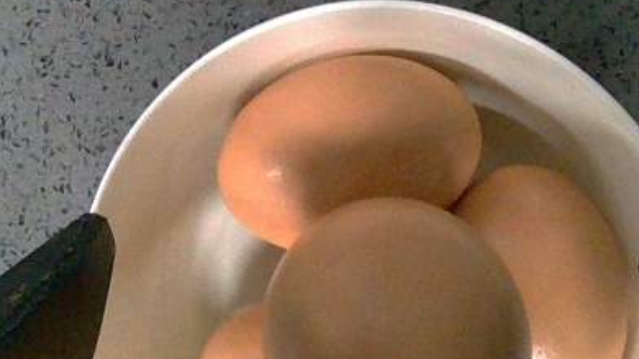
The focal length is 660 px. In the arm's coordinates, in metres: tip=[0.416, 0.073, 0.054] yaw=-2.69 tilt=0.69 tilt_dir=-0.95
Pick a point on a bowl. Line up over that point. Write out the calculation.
Bowl: pixel (190, 266)
Going straight down, the gripper lands at: (364, 236)
Offset right in the picture ~ -0.043 m
Offset up in the picture ~ -0.011 m
Picture right, in the arm's axes = (cos(yaw), sin(yaw)) = (cos(-2.69), sin(-2.69)) = (-0.900, -0.436)
Picture up, in the arm's axes = (-sin(yaw), cos(yaw)) = (0.436, -0.900)
Move = offset right * picture right + offset up * picture up = -0.043 * (-0.900, -0.436) + (-0.011) * (0.436, -0.900) = (0.034, 0.029) m
Target = tip + move = (0.416, 0.073) + (0.034, 0.029) = (0.450, 0.102) m
Length of the move = sqrt(0.034**2 + 0.029**2) = 0.045 m
Lined up before moving (within 0.02 m)? 0.045 >= 0.02, so no
